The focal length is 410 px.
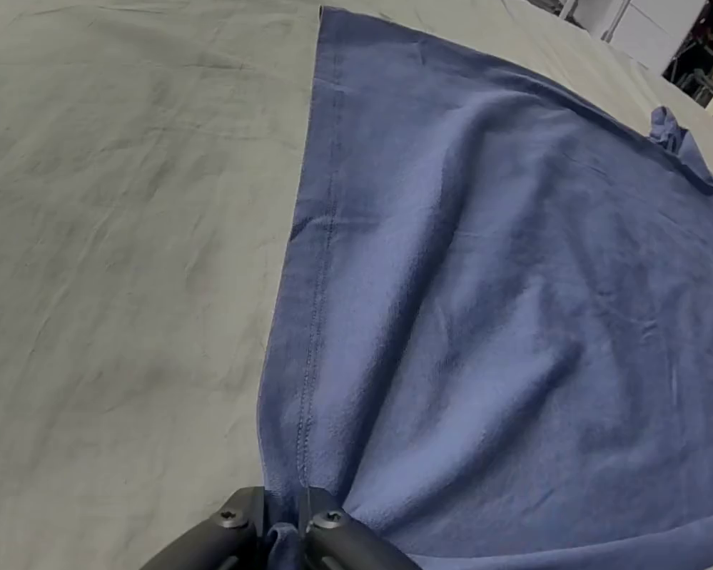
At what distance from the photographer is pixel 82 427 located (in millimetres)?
119

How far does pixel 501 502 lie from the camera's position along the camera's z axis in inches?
5.57

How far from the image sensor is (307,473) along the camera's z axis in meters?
0.126

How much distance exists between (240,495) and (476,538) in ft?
0.309

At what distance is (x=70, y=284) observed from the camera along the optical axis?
0.483 ft

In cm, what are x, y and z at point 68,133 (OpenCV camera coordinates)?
(-17.1, -9.9, 19.7)

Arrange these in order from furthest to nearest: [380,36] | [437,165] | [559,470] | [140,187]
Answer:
[380,36], [437,165], [140,187], [559,470]

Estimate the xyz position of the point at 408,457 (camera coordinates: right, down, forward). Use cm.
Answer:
(2.1, 6.4, 14.3)

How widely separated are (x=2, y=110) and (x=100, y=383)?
0.236m

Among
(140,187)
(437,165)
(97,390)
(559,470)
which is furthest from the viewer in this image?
(437,165)

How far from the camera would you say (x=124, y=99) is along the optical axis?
0.224 metres

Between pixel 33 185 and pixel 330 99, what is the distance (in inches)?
7.80

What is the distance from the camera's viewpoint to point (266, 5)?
0.360 metres

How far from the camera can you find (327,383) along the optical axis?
0.492 ft

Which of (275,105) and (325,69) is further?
(325,69)

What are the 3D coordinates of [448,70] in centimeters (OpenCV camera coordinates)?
(9.1, -19.6, 34.1)

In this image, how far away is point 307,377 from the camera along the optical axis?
5.92 inches

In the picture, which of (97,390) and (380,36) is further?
(380,36)

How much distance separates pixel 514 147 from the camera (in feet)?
0.977

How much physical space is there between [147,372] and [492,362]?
0.148 m

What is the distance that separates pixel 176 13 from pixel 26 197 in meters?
0.268

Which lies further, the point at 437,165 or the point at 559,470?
the point at 437,165

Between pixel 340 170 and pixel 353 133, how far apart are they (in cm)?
3.9
